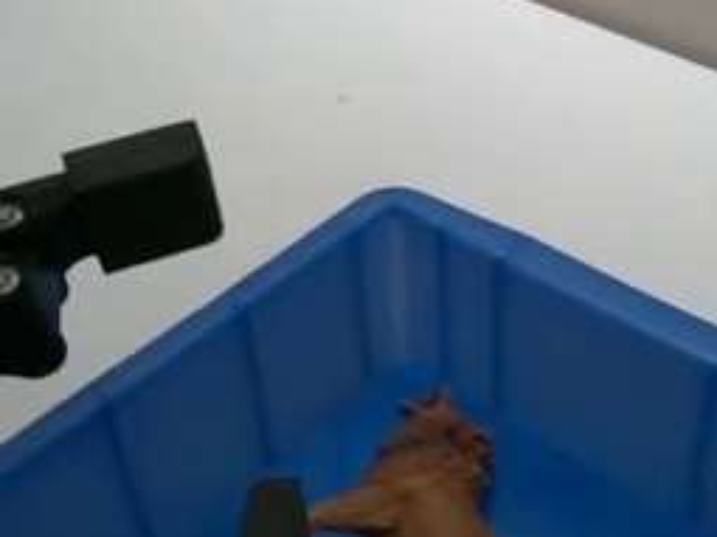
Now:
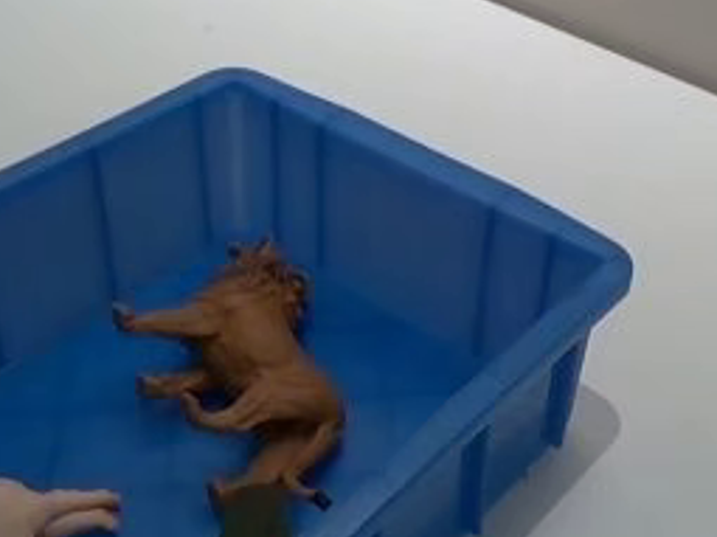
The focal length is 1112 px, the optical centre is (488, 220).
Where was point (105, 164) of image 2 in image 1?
[255, 322]
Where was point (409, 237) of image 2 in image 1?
[609, 388]
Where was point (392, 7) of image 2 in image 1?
[541, 60]
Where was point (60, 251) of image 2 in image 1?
[211, 425]
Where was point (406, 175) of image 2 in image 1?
[607, 322]
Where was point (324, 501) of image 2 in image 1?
out of view
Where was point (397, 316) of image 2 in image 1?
[594, 469]
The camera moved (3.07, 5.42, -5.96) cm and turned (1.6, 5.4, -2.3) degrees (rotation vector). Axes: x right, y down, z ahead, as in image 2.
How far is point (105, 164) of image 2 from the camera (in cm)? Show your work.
Same point in image 1: (255, 322)
Lens distortion: small
Corrected for the turn = (255, 322) rotated by (-1.6, -5.4, 2.3) degrees = (138, 345)
Shift in y = 345 - 164 = 181 px
Pixels from centre = 345 - 220 = 125 px
Depth = (focal length · move down - pixels from centre · move ahead) / shift = (1112 · 5.42 - 125 · (-5.96)) / 181 = (6027.04 - (-745)) / 181 = 6772.04 / 181 = 37.4 cm
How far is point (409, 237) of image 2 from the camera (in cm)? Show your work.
Same point in image 1: (609, 388)
Lens distortion: small
Corrected for the turn = (609, 388) rotated by (-1.6, -5.4, 2.3) degrees = (497, 422)
Shift in y = 422 - 237 = 185 px
Pixels from centre = 422 - 220 = 202 px
Depth = (focal length · move down - pixels from centre · move ahead) / shift = (1112 · 5.42 - 202 · (-5.96)) / 185 = (6027.04 - (-1203.92)) / 185 = 7230.96 / 185 = 39.1 cm
